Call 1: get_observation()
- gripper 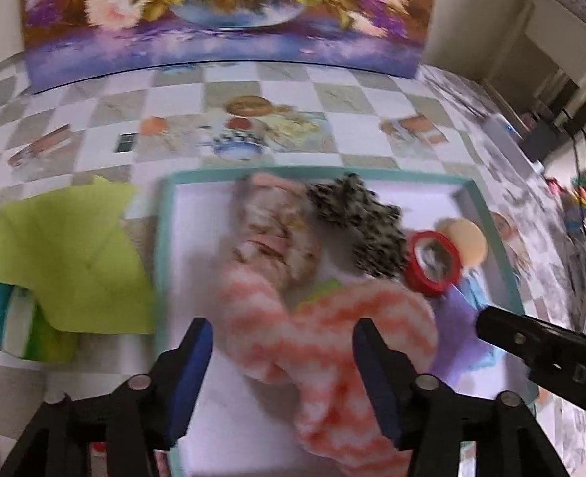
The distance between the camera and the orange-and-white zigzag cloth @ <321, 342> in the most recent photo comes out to 140 mm.
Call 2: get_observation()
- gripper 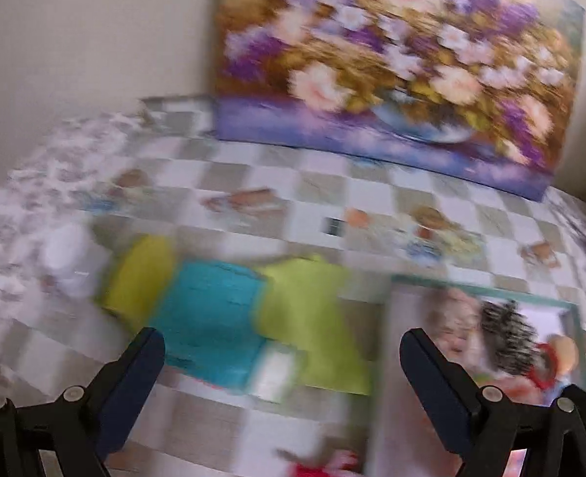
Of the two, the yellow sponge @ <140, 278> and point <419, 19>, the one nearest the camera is the yellow sponge @ <140, 278>.
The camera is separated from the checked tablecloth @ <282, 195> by 382 mm.
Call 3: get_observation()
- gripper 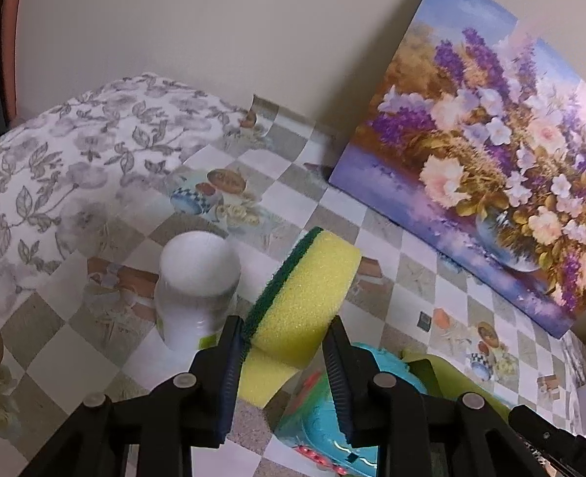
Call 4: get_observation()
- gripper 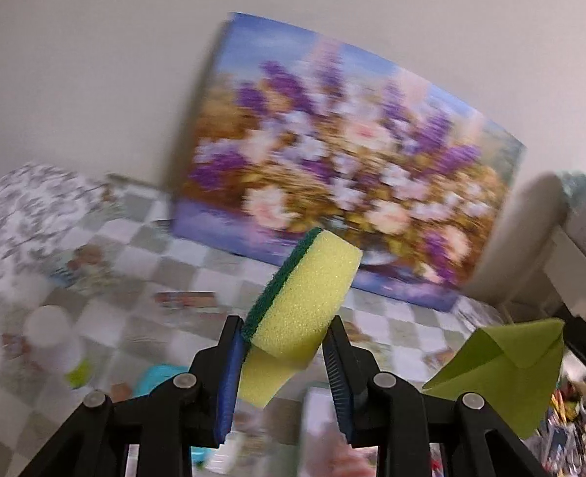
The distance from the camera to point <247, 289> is 462 mm.
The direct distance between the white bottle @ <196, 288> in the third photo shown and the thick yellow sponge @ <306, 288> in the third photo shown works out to 72 mm.
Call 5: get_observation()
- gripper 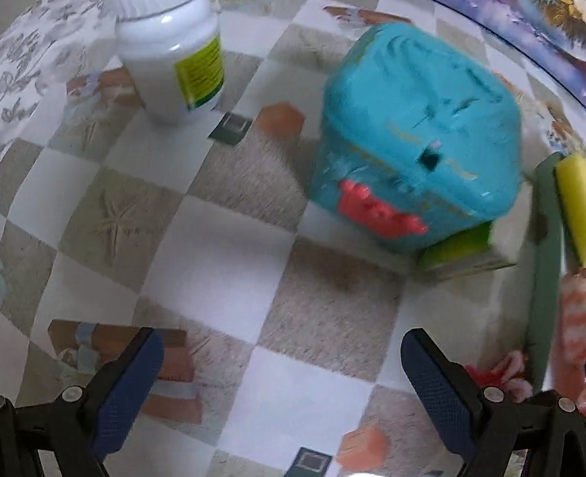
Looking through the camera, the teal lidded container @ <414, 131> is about 84 mm away.
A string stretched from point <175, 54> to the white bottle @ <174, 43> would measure 6 mm.
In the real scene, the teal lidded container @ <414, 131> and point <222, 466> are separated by 174 mm, point to point.
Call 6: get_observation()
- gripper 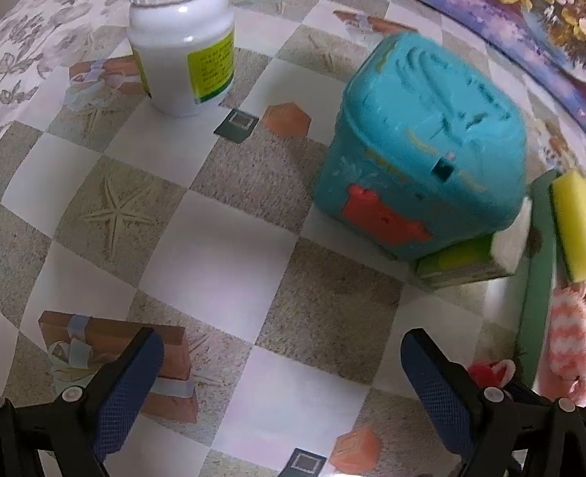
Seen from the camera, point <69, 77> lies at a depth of 169 mm.
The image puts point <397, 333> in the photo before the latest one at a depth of 150 mm.
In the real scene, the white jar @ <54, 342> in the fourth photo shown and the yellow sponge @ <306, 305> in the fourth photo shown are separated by 238 mm, point to point.
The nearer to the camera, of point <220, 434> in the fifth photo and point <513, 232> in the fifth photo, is point <513, 232> in the fifth photo.
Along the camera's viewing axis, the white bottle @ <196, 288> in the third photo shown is 160 mm out.
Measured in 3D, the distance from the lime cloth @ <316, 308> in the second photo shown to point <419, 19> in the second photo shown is 399 mm.
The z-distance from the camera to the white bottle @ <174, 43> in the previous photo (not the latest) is 114 mm.
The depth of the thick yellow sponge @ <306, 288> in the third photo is 120 mm.
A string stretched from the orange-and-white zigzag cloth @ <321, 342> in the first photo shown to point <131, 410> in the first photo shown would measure 98 mm.
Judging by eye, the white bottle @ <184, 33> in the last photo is 110 mm from the camera.
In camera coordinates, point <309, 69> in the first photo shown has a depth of 359 mm.
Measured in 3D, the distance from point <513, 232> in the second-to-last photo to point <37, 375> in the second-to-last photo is 267 mm.
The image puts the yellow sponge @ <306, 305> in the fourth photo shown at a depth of 115 mm.
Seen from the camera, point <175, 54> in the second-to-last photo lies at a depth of 119 mm.
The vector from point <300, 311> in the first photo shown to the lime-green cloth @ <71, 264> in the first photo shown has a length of 160 mm.
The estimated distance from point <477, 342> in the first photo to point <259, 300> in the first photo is 155 mm.
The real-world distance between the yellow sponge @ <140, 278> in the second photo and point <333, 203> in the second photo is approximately 253 mm.
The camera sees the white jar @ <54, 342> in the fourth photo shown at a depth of 192 mm.
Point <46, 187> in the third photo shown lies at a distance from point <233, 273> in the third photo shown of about 297 mm.
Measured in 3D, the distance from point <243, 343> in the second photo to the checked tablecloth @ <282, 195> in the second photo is 236 mm.
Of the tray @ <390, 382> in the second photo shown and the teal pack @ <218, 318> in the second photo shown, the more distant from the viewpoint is the tray.
